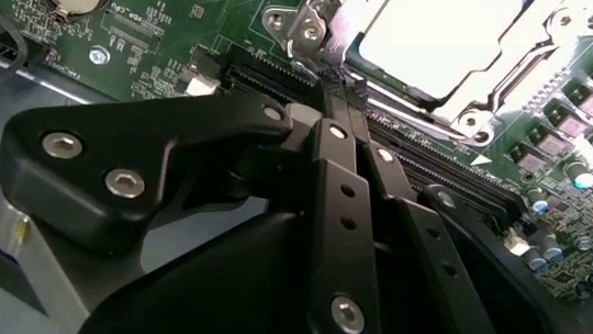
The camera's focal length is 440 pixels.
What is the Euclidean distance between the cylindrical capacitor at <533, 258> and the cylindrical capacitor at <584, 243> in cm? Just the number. 2.5
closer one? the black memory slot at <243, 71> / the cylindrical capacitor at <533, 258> black memory slot
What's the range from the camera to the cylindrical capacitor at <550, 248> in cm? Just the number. 19.7
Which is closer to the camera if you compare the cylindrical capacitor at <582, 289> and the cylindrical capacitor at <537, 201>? cylindrical capacitor at <537, 201>
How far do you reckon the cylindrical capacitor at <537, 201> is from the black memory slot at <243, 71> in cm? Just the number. 13.3
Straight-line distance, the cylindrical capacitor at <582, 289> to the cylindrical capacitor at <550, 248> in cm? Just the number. 4.7
